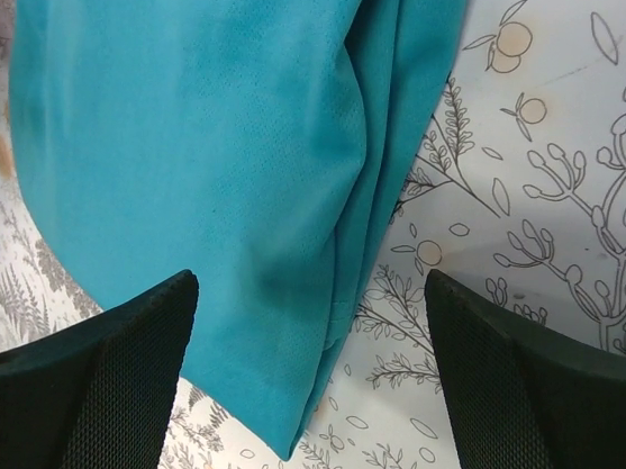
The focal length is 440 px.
lateral delta fingertips to the teal cloth at <221, 105>
Report lengths in m. Estimate: 0.033 m to the left.
Robot self-check: advance 0.04 m in gripper direction; still short of the teal cloth at <221, 105>? Yes
